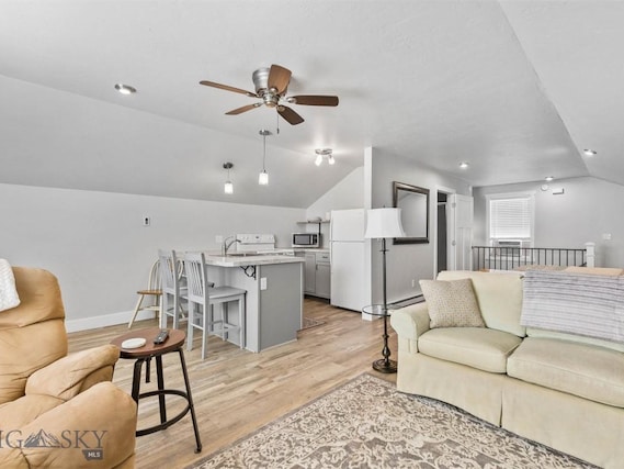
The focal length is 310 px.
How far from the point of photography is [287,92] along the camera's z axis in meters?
2.92

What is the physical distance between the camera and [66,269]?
4.05 m

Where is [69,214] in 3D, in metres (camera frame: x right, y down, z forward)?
(-3.08, -0.25, 4.11)

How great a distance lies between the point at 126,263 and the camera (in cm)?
451

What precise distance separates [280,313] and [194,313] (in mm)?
1044

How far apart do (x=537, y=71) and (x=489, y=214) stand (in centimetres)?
607

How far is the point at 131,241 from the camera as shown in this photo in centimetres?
455

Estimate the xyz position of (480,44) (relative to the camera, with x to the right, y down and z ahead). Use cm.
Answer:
(116, -130, 209)

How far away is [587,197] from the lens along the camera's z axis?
610 centimetres

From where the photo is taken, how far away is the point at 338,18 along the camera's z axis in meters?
1.86

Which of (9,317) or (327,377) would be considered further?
(327,377)

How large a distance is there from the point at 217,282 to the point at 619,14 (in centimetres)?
406

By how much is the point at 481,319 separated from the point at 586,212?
5.64 meters

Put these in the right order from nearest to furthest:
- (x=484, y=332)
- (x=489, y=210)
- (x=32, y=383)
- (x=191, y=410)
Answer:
(x=32, y=383) → (x=191, y=410) → (x=484, y=332) → (x=489, y=210)

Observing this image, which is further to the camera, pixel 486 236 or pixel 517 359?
pixel 486 236

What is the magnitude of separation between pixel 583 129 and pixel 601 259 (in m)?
4.63

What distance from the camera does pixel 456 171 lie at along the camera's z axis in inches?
244

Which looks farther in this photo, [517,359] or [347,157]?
[347,157]

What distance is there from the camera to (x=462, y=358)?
6.94 ft

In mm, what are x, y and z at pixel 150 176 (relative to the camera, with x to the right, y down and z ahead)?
(-2206, -800, 4384)

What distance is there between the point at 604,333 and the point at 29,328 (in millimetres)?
3362

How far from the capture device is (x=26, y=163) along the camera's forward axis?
11.8 ft

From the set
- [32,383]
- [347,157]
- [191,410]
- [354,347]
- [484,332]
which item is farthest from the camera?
[347,157]
